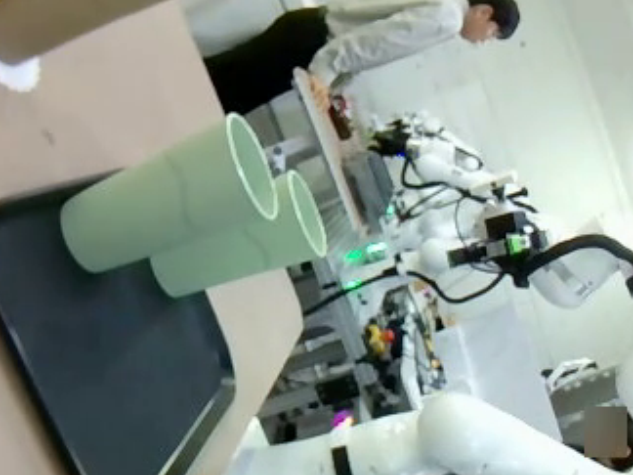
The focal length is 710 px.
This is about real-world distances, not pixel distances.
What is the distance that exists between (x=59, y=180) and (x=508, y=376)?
2.127 metres

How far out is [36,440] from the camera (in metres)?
0.422

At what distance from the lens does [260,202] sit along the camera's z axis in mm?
571

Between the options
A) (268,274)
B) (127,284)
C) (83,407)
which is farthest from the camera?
(268,274)

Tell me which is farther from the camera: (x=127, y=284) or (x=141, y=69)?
(x=141, y=69)

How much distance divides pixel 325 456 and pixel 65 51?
657 mm

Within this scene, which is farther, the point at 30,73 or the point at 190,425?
the point at 190,425

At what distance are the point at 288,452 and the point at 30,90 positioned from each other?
670 millimetres

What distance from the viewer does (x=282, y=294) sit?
1092 millimetres

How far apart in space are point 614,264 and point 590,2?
4.076m

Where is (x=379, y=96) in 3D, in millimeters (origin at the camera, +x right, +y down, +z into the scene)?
(468, -1046, 5200)

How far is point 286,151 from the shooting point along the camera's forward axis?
238.4 centimetres

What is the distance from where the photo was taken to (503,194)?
112.4cm

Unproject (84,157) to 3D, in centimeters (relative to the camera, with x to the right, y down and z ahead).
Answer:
(-21.3, -7.8, 63.6)

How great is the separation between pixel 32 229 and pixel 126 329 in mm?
131

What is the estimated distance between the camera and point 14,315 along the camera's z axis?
0.449 metres

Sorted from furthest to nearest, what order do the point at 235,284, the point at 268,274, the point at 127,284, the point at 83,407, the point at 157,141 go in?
the point at 268,274 > the point at 235,284 > the point at 157,141 > the point at 127,284 > the point at 83,407

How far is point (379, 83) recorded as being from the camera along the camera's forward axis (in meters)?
5.192

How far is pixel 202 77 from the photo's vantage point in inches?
43.18

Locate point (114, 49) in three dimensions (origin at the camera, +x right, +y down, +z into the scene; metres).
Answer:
(-0.232, -0.223, 0.790)

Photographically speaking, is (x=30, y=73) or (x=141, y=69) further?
(x=141, y=69)

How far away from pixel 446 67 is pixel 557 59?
32.33 inches

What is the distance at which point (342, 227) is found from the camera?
292.5cm
